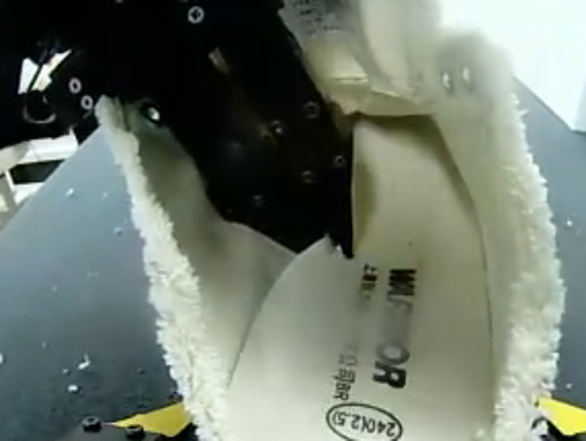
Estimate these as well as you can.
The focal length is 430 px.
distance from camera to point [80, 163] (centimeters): 27.7
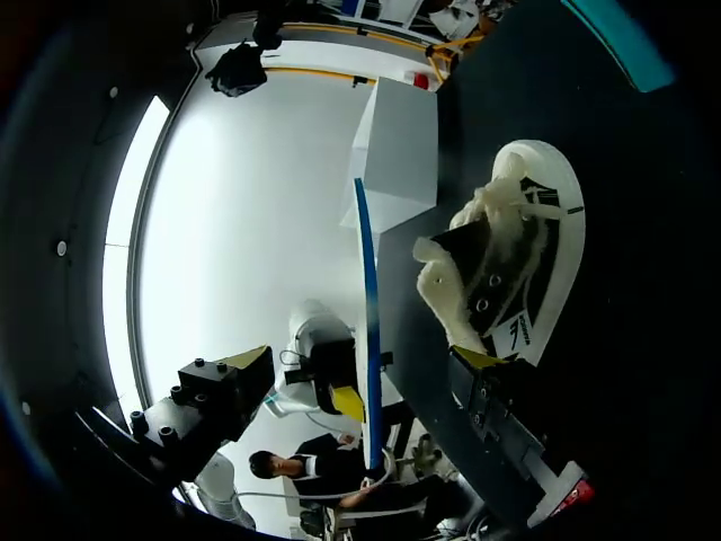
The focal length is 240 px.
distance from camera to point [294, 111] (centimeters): 153.6
